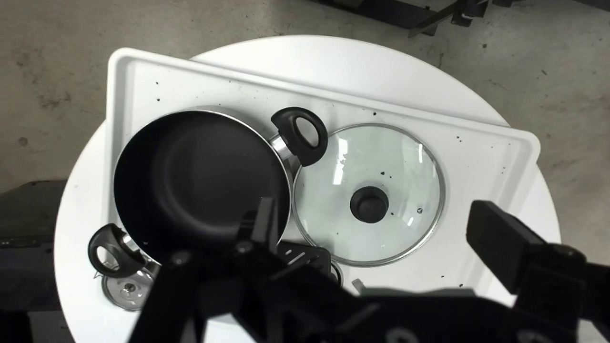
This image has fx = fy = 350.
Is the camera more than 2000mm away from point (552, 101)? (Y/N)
N

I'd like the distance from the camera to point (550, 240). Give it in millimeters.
From where the picture was taken, point (550, 240) is about 604mm away.

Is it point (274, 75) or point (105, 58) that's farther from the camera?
Measured from the camera, the farther of point (274, 75) and point (105, 58) is point (105, 58).

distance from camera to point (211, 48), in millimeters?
The range from the camera to point (211, 48) is 1204mm.

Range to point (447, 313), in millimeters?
The distance between the lens and point (447, 313) is 91mm.

